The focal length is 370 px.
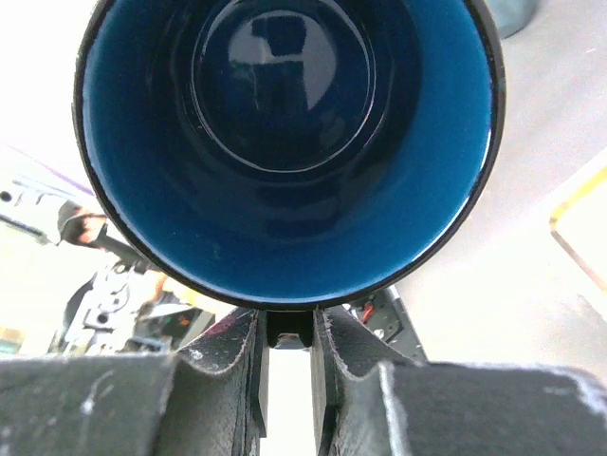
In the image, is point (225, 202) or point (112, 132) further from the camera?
point (225, 202)

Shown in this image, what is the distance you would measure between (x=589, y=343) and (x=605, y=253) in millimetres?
83

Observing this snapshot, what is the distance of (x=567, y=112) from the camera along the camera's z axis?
1.361 ft

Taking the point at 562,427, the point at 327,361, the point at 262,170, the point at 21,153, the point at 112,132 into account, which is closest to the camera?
the point at 562,427

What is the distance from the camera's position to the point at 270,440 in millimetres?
690

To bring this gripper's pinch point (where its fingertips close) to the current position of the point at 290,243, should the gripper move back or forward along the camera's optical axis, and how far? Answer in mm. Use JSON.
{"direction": "back", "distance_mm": 21}

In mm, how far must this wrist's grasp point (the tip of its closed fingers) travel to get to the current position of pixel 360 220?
40

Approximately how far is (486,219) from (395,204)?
1.289ft

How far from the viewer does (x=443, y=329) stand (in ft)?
1.494

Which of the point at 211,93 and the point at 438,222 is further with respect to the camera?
the point at 211,93

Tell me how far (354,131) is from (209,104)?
57mm

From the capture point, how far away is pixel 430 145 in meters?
0.115

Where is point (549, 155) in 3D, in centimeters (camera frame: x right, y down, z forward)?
(27.8, -8.6, 41.5)

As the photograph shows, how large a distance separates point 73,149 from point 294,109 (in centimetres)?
71.9

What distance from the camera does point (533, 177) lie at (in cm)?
42.4

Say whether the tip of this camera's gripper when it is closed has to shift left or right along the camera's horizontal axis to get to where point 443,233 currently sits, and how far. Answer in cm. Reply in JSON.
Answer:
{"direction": "right", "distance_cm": 4.1}

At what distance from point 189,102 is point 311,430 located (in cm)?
59.3

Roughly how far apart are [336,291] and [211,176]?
0.210 ft

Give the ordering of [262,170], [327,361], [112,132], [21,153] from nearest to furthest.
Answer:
[327,361], [112,132], [262,170], [21,153]

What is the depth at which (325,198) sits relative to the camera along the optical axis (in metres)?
0.142

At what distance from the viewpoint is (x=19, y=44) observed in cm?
58.4

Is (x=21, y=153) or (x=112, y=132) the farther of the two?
(x=21, y=153)

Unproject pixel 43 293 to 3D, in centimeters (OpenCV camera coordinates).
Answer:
(-237.6, 56.3, 335.3)

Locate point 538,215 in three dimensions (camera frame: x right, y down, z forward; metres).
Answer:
(0.251, -0.017, 0.394)

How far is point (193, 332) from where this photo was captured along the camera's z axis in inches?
142.83

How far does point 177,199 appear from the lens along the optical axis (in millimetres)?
117

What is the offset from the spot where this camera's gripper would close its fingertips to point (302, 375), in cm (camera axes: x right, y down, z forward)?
(0.1, 24.4, 53.1)
